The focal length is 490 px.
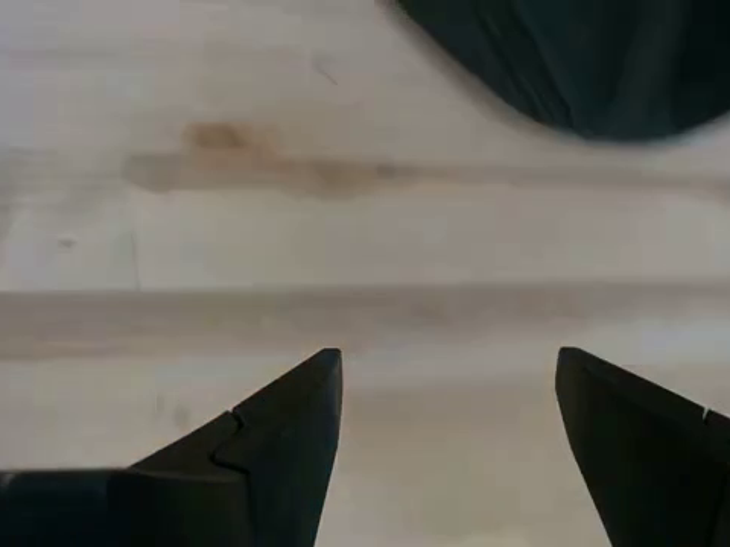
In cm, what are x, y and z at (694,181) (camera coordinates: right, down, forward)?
(15.4, -4.3, 21.7)

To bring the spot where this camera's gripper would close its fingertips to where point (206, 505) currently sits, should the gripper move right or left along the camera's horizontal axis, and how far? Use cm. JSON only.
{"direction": "left", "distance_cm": 3.4}

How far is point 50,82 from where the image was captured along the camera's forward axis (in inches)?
6.50

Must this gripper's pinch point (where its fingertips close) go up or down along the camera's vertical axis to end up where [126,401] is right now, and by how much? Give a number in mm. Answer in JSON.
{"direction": "down", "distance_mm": 34}

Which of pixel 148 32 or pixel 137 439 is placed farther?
pixel 137 439

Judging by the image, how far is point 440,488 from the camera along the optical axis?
252 millimetres

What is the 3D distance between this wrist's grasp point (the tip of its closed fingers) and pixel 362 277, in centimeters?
10.1

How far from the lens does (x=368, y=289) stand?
0.208m

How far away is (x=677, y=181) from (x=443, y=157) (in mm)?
115

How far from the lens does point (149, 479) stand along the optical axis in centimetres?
4.1

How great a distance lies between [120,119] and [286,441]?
14.5 centimetres

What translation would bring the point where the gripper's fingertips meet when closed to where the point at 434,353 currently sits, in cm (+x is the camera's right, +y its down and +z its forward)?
(1.3, 1.6, 11.5)

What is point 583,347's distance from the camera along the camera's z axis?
0.238m

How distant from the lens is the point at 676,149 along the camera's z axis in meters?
0.210

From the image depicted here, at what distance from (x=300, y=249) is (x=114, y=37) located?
0.093m

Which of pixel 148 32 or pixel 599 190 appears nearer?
pixel 148 32

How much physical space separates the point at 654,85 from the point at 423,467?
0.672 ft

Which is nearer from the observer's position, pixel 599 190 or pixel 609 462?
pixel 609 462

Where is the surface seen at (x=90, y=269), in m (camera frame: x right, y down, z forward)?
(-0.101, -0.001, 0.189)

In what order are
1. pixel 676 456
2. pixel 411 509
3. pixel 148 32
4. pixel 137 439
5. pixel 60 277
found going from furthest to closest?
pixel 411 509, pixel 137 439, pixel 60 277, pixel 148 32, pixel 676 456

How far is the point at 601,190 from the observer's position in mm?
210

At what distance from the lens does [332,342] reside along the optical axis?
21.5 cm

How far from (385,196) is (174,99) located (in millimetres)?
82

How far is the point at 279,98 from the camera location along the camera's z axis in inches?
6.99

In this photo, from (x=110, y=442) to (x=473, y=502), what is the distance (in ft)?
0.590

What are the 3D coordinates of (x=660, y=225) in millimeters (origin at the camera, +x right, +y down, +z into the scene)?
(140, -23, 222)

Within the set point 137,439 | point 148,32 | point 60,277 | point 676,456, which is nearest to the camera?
point 676,456
